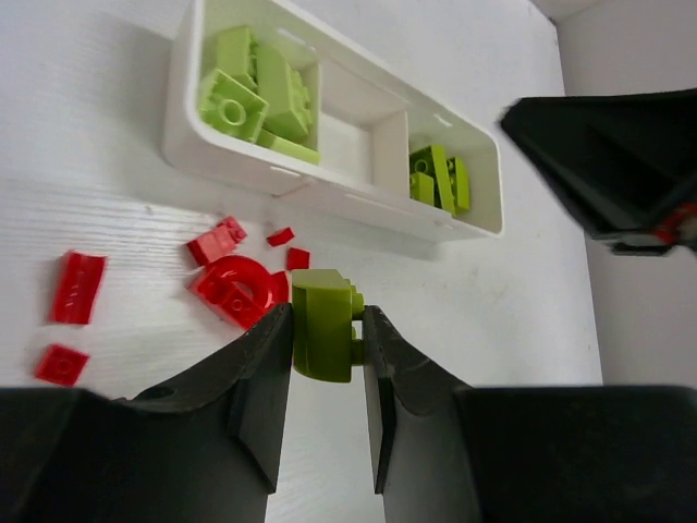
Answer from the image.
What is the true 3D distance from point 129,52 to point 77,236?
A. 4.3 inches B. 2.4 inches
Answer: A
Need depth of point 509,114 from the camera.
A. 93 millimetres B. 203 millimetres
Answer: B
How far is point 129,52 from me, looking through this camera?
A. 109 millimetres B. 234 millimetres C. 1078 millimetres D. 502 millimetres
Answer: B
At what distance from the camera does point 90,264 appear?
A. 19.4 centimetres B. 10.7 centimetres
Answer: A
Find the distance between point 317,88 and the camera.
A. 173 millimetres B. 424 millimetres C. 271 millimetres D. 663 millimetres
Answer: C
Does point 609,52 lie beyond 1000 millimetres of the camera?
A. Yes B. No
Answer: B
